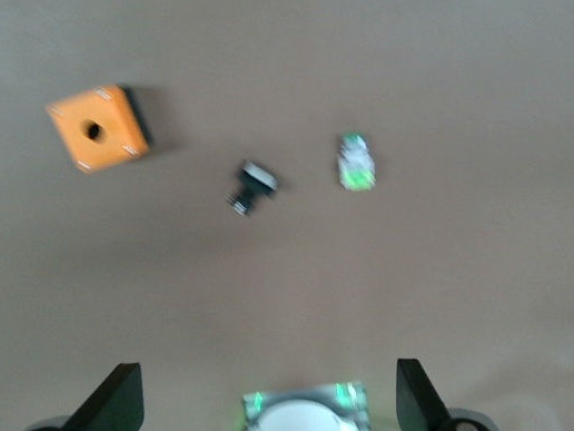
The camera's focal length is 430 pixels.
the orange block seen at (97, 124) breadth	3 in
